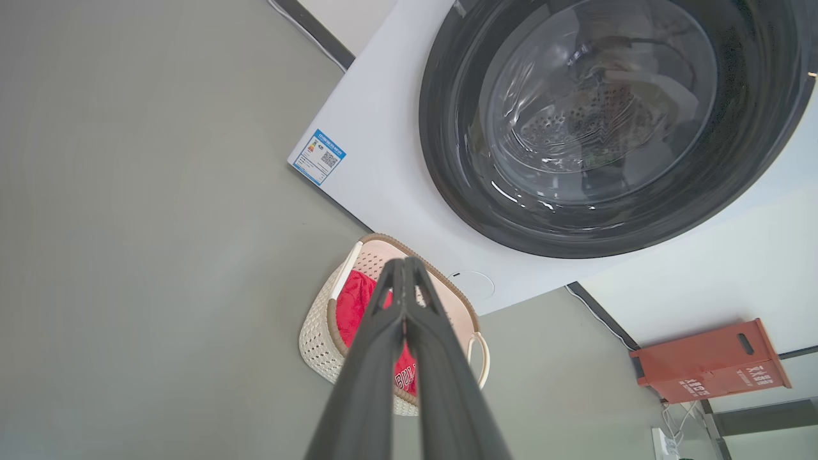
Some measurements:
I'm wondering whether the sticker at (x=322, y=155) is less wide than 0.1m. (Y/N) Y
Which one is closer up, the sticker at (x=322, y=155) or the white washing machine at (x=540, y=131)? I'd say the white washing machine.
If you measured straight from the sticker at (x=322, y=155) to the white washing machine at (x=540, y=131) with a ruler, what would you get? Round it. Just about 16in.
